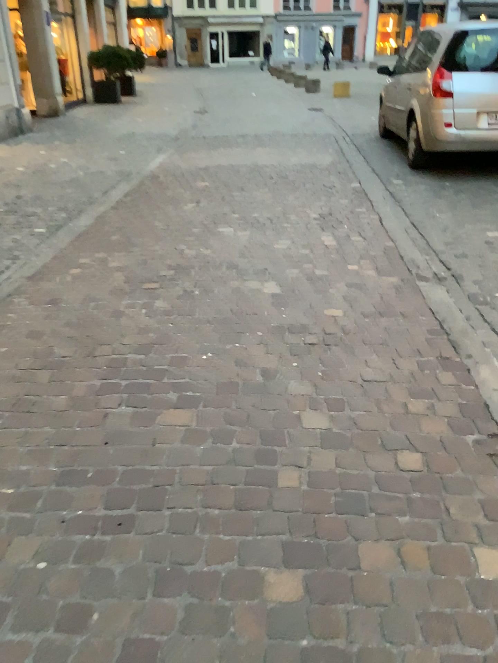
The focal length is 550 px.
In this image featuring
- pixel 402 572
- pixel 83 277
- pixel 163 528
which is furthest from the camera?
pixel 83 277

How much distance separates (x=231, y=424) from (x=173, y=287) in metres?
1.48

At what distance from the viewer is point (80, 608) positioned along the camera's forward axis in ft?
4.68

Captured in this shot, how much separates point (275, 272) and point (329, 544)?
7.32 feet

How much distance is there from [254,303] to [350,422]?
1202 millimetres

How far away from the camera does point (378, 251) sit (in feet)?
13.1

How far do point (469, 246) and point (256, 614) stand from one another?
3.47m

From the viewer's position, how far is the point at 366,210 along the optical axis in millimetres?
4973

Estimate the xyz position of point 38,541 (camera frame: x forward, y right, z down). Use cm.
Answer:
(164, -63, 65)

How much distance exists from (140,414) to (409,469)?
1.05 metres

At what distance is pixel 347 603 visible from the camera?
4.68 ft

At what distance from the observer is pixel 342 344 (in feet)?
8.92

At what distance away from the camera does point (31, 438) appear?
2.10m

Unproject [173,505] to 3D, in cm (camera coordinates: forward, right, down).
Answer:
(175, -24, 58)

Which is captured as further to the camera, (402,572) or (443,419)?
(443,419)

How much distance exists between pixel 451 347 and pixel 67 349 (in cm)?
192

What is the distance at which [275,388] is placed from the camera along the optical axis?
2.36 meters

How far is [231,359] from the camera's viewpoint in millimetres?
2588

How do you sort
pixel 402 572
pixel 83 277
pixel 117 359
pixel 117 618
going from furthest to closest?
1. pixel 83 277
2. pixel 117 359
3. pixel 402 572
4. pixel 117 618

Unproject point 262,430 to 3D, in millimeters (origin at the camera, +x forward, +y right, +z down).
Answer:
(2102, 54, 406)

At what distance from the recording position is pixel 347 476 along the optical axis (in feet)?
6.12

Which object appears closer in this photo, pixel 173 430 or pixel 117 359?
pixel 173 430

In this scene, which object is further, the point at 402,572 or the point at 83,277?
the point at 83,277
